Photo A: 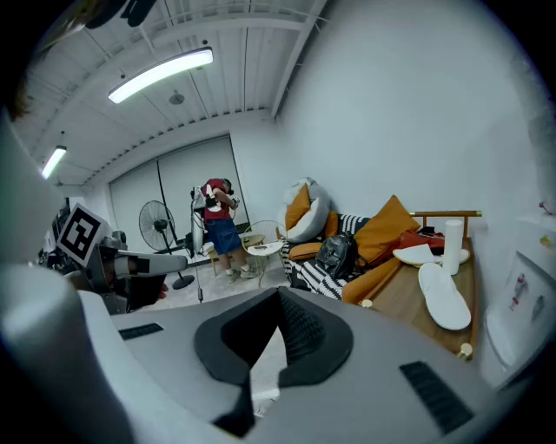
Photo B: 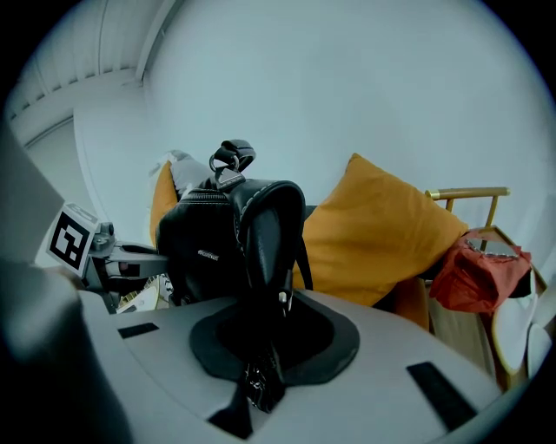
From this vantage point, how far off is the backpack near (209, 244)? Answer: 0.5 feet
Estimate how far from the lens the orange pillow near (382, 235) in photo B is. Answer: 0.8 feet
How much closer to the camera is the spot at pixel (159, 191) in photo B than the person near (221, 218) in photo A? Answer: 3.1 feet
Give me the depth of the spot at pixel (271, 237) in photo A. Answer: 8.9 feet
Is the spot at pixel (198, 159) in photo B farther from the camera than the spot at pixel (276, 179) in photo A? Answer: No
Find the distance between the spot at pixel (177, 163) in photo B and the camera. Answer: 1.9 feet
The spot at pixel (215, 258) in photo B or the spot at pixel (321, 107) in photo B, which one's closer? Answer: The spot at pixel (215, 258) in photo B
